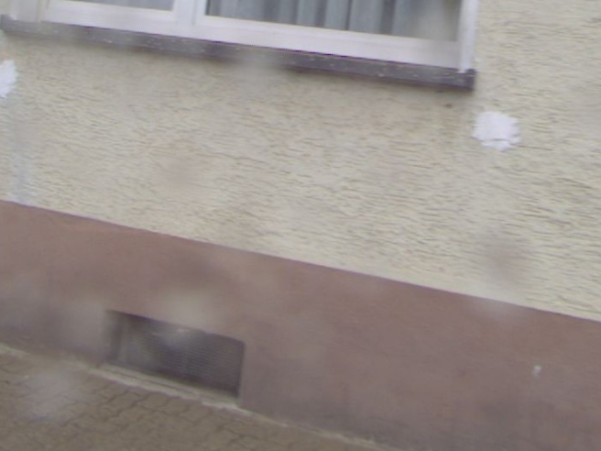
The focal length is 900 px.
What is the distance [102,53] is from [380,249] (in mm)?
1731

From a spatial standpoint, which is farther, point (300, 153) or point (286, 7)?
point (286, 7)

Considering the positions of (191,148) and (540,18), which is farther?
(191,148)

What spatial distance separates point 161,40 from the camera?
15.1ft

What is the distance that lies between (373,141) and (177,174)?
39.6 inches

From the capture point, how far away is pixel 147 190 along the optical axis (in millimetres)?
4527

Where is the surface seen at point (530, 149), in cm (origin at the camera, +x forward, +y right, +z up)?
(381, 99, 31)

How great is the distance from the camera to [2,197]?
190 inches

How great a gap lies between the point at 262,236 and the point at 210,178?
38cm

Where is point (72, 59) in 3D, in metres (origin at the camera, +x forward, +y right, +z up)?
(4.65, -1.17, 0.82)

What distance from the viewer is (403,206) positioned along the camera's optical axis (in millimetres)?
4039

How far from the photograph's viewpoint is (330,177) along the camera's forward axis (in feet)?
13.6

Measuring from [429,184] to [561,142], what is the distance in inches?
23.6

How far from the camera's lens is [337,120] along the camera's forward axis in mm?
4141

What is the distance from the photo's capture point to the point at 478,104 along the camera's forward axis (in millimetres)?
3882

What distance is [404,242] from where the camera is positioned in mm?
4045

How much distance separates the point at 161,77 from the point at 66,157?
0.66m

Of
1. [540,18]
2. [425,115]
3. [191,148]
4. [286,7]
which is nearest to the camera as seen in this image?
[540,18]

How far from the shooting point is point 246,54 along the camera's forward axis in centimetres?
425

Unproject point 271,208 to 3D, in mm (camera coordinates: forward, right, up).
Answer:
(4261, -132, 80)

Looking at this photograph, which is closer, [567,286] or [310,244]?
[567,286]

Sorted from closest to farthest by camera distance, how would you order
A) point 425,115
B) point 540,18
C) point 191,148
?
point 540,18 < point 425,115 < point 191,148

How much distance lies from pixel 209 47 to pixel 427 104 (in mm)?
1116
